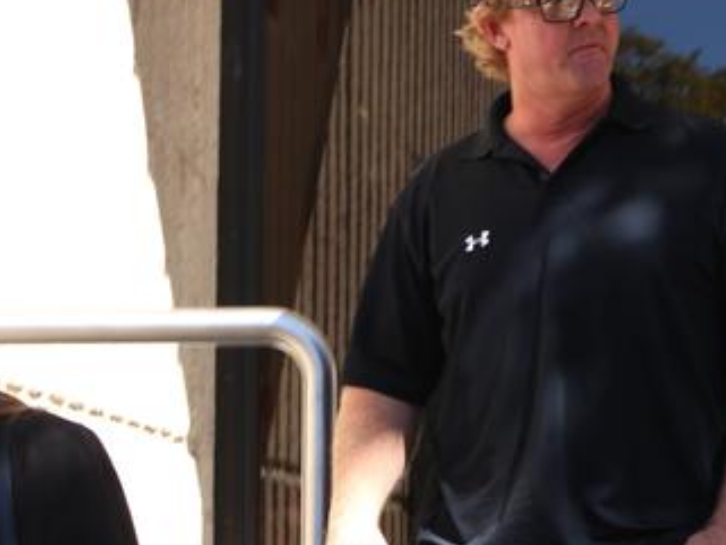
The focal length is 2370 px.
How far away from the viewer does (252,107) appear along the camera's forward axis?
588 cm

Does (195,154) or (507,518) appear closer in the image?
(507,518)

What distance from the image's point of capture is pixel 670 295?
325 cm

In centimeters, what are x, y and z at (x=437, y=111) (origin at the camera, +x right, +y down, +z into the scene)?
(19, -41, 604)

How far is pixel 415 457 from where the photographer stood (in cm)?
560

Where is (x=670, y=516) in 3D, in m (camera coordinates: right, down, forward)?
(0.42, 0.33, 3.20)

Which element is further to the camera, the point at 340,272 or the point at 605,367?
the point at 340,272

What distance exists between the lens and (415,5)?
6106 millimetres

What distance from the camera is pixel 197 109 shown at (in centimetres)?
579

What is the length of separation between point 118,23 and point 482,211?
2.52m

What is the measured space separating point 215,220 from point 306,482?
2298 millimetres

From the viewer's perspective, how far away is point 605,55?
3388 millimetres

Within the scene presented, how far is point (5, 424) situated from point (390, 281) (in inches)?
28.9

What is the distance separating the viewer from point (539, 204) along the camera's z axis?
335 centimetres

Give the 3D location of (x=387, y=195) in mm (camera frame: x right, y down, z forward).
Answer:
(64, -196, 6059)

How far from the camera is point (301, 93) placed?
19.8 ft

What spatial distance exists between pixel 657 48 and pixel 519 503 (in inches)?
110

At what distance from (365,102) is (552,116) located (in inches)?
106

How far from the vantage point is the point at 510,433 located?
325cm

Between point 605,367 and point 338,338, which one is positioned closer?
point 605,367

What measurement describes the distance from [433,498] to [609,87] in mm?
652
